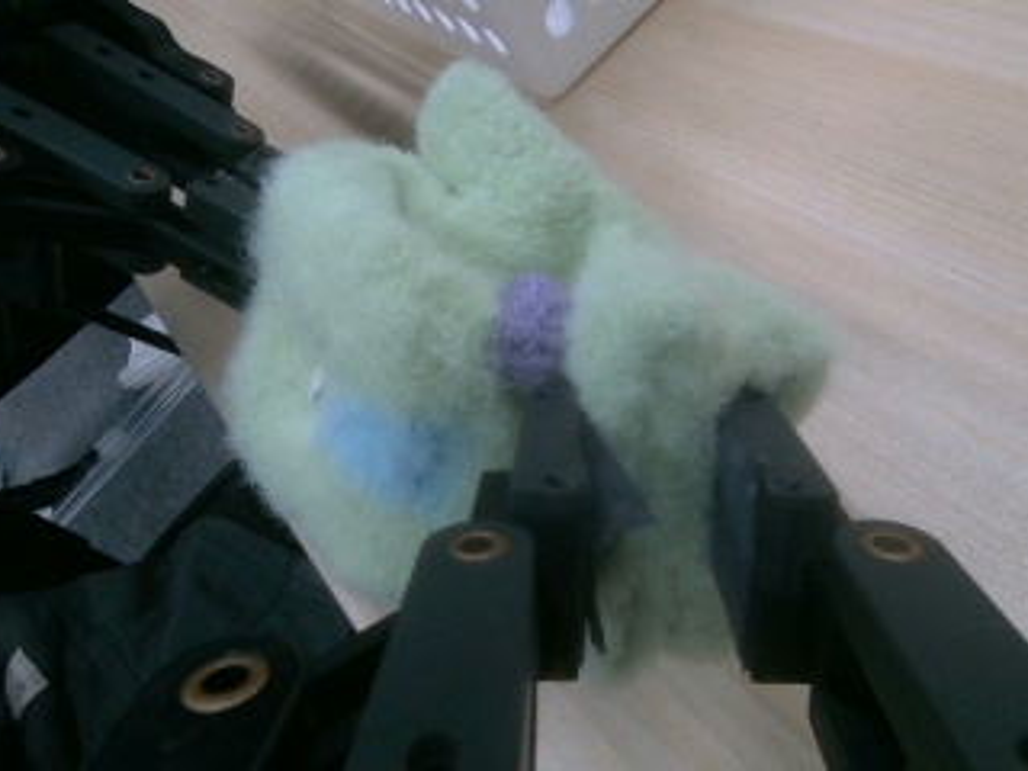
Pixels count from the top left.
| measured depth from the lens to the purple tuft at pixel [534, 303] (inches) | 3.6 |
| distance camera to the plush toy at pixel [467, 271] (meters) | 0.096 |
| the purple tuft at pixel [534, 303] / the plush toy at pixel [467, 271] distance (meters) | 0.011 |
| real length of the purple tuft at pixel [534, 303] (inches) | 0.6 |
